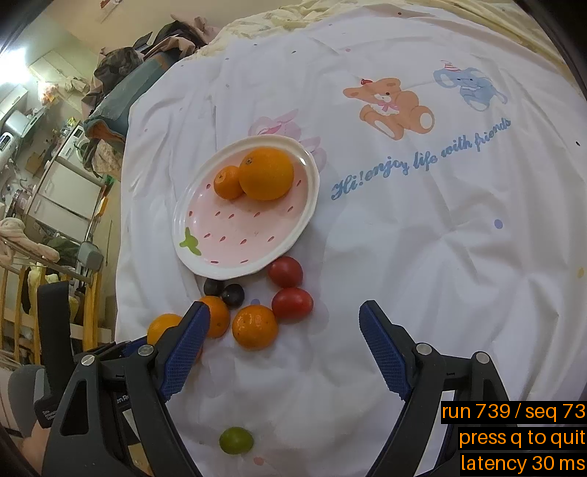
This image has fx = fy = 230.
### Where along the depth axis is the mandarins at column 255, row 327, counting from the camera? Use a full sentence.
The mandarins at column 255, row 327 lie at roughly 0.187 m from the camera.

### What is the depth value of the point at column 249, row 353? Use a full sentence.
The camera depth at the point at column 249, row 353 is 0.202 m.

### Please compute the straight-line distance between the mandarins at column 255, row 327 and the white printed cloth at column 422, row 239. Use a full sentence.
The distance of the mandarins at column 255, row 327 from the white printed cloth at column 422, row 239 is about 0.168 m.

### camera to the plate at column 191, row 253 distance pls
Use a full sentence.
In camera coordinates, the plate at column 191, row 253 has a depth of 0.257 m.

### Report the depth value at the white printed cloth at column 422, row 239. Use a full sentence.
The camera's distance to the white printed cloth at column 422, row 239 comes out to 0.176 m.

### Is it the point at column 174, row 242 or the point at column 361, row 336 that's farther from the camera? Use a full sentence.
Seen from the camera, of the point at column 174, row 242 and the point at column 361, row 336 the further one is the point at column 174, row 242.

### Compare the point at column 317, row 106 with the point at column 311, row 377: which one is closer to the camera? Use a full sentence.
For the point at column 317, row 106 versus the point at column 311, row 377, closer to the camera is the point at column 311, row 377.

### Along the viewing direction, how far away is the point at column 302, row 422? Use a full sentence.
The distance between the lens and the point at column 302, row 422 is 0.151 m.

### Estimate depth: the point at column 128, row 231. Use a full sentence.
The point at column 128, row 231 lies at roughly 0.314 m from the camera.

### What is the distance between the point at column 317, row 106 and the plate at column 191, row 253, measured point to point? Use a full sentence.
The actual distance between the point at column 317, row 106 and the plate at column 191, row 253 is close to 0.266 m.

